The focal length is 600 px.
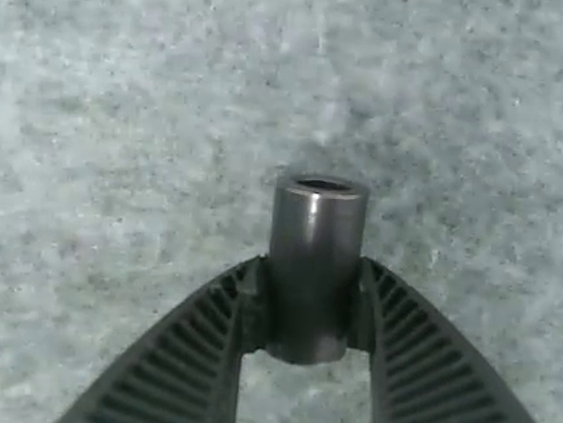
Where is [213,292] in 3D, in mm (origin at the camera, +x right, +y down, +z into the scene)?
(-13, 16, 119)

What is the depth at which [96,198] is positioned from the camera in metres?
0.154

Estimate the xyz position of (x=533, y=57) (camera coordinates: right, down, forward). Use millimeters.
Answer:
(66, -40, 149)

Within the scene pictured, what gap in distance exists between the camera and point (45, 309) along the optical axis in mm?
153

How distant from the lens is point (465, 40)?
0.150 m

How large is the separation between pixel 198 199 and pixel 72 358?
0.048 meters

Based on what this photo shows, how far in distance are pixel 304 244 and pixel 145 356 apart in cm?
3.7

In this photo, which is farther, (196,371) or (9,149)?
(9,149)

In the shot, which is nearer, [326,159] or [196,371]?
[196,371]

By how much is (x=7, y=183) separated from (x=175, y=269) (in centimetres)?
4.6

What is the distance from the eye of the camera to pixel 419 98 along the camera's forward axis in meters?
0.150

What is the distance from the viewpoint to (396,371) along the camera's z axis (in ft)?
0.319

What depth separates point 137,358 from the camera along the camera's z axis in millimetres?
99

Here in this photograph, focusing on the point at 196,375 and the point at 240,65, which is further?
the point at 240,65

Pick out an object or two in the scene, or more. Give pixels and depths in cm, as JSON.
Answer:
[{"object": "sleeve", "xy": [319, 241], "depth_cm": 12.0}, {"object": "grey counter", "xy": [545, 60], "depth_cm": 14.9}]

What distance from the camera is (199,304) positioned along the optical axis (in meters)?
0.115

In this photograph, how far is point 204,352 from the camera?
0.343ft

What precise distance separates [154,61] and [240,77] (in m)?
0.022
